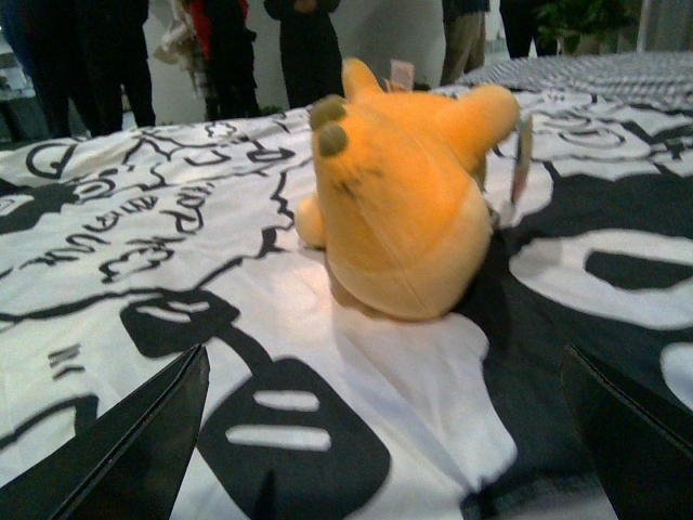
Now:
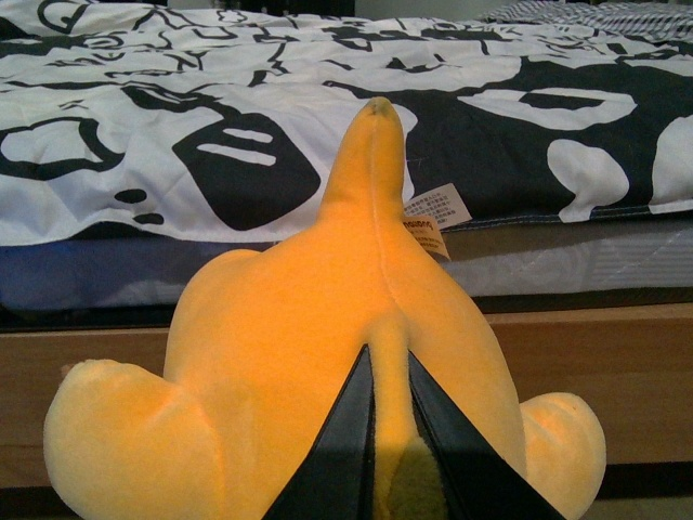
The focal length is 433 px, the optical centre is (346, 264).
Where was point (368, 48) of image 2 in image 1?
hidden
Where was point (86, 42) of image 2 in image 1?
[76, 191]
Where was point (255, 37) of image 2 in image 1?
[248, 155]
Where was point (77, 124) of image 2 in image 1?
[68, 414]
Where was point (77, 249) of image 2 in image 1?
out of view
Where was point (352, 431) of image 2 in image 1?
on the gripper
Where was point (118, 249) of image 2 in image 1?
out of view
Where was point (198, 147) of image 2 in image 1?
[227, 442]
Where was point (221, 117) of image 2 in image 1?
[246, 369]
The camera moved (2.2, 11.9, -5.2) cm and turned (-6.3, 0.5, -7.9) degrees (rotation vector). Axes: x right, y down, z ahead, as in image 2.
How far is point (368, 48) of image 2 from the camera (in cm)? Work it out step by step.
Match in image 1: hidden, so can't triangulate
Estimated depth ≈ 57.8 cm
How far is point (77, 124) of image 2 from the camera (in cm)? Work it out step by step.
Match in image 1: (68, 414)
Lens distortion: small
Corrected for the turn = (68, 414) rotated by (6.3, -0.5, 7.9) degrees = (56, 325)
Disparity in y = 325 − 124 = 201 px
Pixels from centre = 325 − 264 = 61 px
Depth = (focal length × move down − pixels from centre × move ahead) / disparity = (433 × 11.9 − 61 × (-5.2)) / 201 = (5152.7 − (-317.2)) / 201 = 5469.9 / 201 = 27.2 cm
